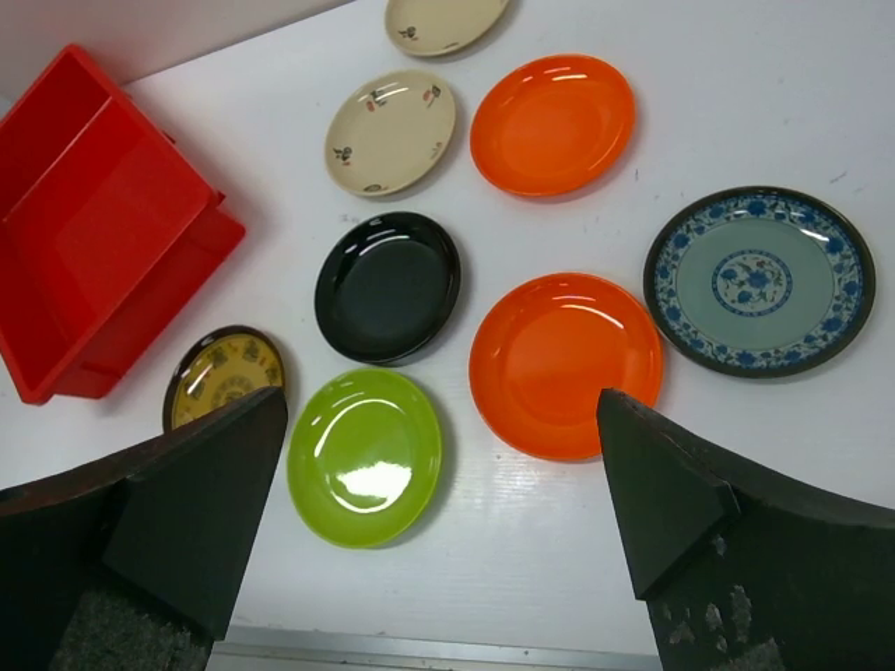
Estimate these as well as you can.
By how much should the gripper move forward to bring its tips level with the orange plate at pixel [567, 336]? Use a full sentence. -> The fingertips would come level with the orange plate at pixel [567, 336] after a forward move of 205 millimetres.
Compute the lateral displacement of the orange plate at pixel [567, 336] from the center of the fingertips. Use a full sentence. -> Measured left/right from the fingertips, the orange plate at pixel [567, 336] sits 91 millimetres to the right.
